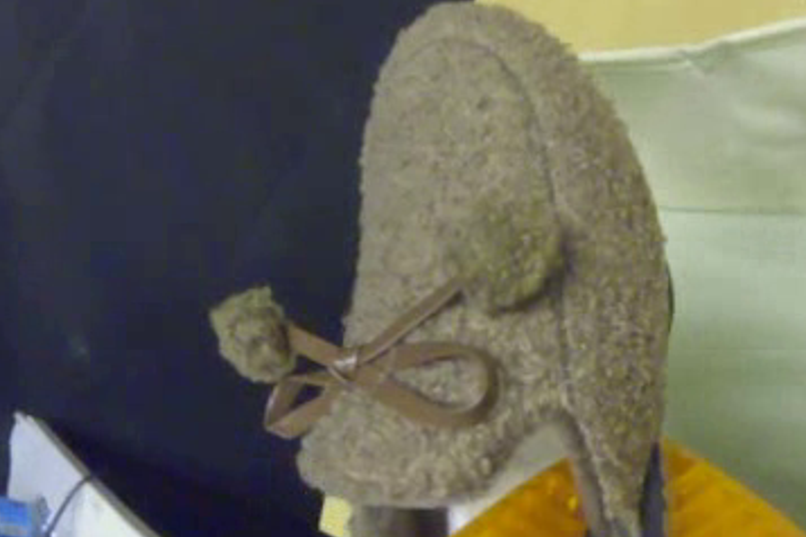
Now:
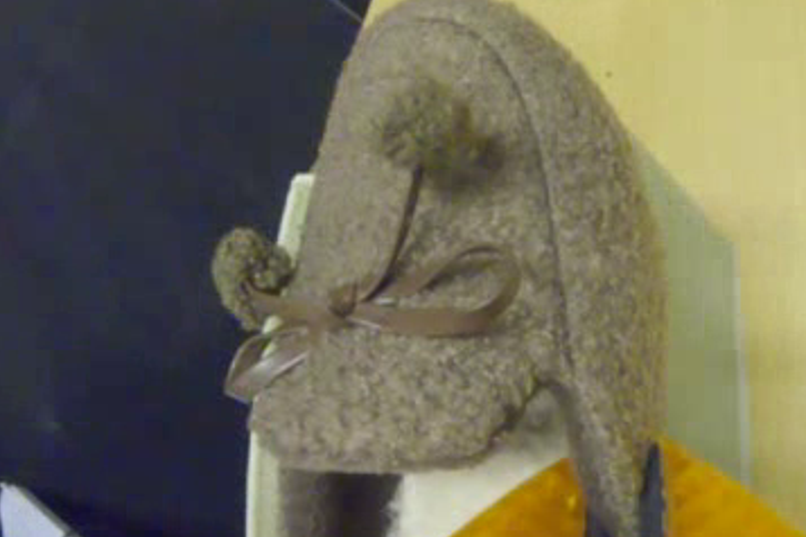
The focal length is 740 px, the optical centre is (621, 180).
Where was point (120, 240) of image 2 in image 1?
[187, 154]
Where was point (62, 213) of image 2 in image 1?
[125, 118]
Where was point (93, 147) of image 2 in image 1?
[170, 49]
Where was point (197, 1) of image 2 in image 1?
out of view
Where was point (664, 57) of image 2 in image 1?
out of view
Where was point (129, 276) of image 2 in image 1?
[191, 194]
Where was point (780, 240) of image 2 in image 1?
out of view
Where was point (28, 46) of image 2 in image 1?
out of view
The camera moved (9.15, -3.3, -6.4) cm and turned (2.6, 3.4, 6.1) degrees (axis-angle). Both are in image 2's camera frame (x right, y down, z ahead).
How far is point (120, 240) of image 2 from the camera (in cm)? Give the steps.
In image 1: (187, 154)
Lens distortion: too large to triangulate
Estimated depth ≈ 77.3 cm
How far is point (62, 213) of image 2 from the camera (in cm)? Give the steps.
In image 1: (125, 118)
Lens distortion: too large to triangulate
Estimated depth ≈ 70.6 cm
